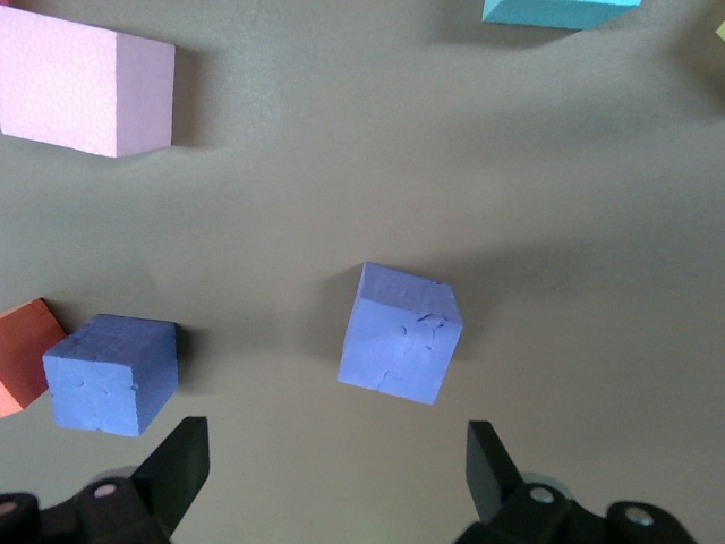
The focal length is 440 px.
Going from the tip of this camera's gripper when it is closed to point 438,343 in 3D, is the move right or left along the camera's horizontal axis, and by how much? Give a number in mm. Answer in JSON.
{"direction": "right", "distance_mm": 52}

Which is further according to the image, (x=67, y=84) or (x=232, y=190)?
(x=232, y=190)

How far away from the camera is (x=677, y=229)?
283 millimetres

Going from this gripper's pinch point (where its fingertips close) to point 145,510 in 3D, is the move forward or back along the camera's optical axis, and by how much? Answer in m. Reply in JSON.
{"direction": "back", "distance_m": 0.071}

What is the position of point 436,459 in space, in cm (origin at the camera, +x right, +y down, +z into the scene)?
(5.9, 15.2, 36.4)

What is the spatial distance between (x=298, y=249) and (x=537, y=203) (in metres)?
0.161

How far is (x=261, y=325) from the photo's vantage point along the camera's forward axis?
32.6 cm

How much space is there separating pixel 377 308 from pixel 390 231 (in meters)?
0.066

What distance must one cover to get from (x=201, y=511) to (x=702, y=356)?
43.6 centimetres

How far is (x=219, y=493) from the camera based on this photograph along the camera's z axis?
0.391m

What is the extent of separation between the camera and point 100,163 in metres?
0.287

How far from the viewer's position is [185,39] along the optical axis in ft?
0.844

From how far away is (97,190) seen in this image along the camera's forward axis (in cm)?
29.4

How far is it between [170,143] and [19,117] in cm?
7.8

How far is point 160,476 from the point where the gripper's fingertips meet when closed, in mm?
67

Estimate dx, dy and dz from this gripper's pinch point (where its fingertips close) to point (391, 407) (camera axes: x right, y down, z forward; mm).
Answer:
(30, 41, 183)

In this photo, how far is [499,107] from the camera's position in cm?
26.2

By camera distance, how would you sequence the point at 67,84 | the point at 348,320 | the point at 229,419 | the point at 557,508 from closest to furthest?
1. the point at 557,508
2. the point at 67,84
3. the point at 348,320
4. the point at 229,419

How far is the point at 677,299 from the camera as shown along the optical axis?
0.301 m

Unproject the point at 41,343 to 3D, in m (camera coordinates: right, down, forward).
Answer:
(-0.237, 0.049, 0.317)

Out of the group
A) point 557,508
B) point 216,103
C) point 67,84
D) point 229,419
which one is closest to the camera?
point 557,508

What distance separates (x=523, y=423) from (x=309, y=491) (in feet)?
0.632

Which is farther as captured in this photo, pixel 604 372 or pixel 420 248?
pixel 604 372

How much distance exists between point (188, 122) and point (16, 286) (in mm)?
189

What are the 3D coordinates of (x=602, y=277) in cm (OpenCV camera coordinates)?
(16.1, 0.0, 29.8)

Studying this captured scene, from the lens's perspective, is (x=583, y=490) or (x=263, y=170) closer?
(x=263, y=170)

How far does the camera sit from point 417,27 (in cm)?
24.9
